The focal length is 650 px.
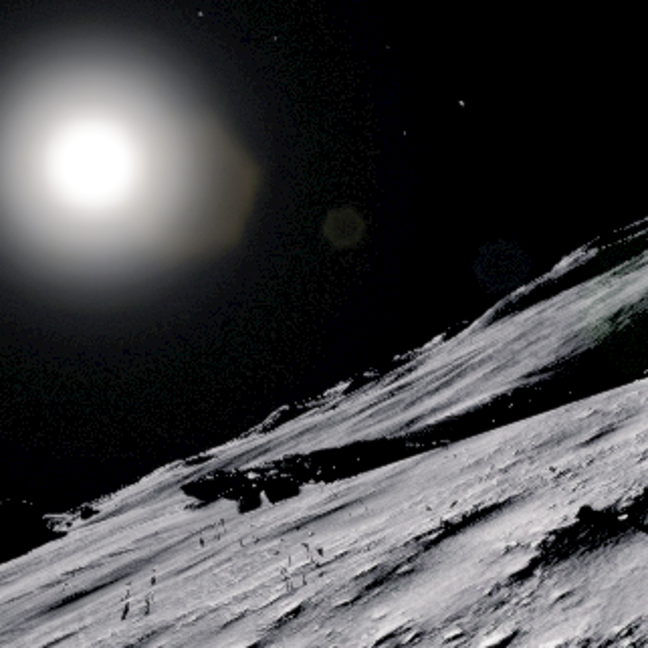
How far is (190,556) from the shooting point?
7.59 meters

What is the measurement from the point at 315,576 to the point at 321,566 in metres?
0.25

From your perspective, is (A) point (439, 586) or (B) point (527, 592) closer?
(B) point (527, 592)

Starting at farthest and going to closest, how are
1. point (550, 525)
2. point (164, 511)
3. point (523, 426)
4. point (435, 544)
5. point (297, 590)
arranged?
point (164, 511), point (523, 426), point (297, 590), point (435, 544), point (550, 525)

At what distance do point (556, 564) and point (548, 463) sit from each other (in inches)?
74.1

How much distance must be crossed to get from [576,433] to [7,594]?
57.1 ft

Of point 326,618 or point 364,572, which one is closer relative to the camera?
point 326,618

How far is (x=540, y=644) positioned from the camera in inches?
62.8

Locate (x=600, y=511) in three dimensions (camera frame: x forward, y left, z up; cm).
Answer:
(220, -96, -64)

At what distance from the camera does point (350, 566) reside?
10.8 ft

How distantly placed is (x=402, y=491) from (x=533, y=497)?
2557mm

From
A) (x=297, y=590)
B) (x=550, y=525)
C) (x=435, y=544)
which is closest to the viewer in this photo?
(x=550, y=525)

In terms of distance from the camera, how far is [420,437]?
55.7m

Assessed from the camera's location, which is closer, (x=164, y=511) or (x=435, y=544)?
(x=435, y=544)

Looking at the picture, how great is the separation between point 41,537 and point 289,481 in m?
56.6

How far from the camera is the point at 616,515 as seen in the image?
209 cm

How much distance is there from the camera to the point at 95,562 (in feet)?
51.9

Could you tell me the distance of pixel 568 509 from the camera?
2396mm

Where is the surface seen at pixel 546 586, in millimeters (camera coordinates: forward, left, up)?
(1881, -650, -745)

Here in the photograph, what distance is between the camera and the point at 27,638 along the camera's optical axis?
23.1ft

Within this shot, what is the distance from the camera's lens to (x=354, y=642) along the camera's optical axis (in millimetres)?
2255

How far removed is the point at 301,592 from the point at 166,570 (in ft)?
14.8

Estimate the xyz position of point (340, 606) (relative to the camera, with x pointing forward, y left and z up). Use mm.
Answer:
(2710, -93, -1096)
